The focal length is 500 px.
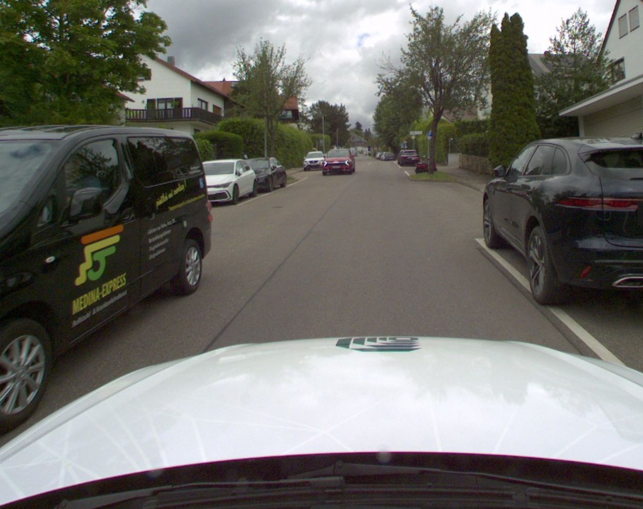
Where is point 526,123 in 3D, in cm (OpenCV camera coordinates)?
(917, -562, 2108)

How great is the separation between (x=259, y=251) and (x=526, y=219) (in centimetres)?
428

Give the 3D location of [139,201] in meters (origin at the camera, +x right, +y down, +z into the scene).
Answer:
(-1.52, -0.46, 4.43)

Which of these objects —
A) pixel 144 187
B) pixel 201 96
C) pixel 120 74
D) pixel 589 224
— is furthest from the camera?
pixel 201 96

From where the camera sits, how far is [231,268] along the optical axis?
709cm

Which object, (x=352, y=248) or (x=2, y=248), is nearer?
(x=2, y=248)

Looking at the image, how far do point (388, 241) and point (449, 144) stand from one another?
34111 mm

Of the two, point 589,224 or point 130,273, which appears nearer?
point 589,224

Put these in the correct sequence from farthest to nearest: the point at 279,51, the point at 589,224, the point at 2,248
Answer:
the point at 279,51, the point at 589,224, the point at 2,248

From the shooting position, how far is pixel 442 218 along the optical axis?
1108 centimetres

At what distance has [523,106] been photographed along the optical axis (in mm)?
21065

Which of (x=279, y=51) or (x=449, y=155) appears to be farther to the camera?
(x=449, y=155)

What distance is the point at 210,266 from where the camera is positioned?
259 inches

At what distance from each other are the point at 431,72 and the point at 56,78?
1785 cm

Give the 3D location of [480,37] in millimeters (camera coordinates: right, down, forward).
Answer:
(8522, -11267, 24662)

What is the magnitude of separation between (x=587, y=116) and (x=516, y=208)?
18.2 meters

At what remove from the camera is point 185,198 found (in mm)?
5556

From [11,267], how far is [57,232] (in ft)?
1.64

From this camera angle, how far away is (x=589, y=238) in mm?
4134

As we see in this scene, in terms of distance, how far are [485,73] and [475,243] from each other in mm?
18796

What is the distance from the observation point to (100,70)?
616 inches

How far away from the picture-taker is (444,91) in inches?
1041

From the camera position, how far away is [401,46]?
27.4m
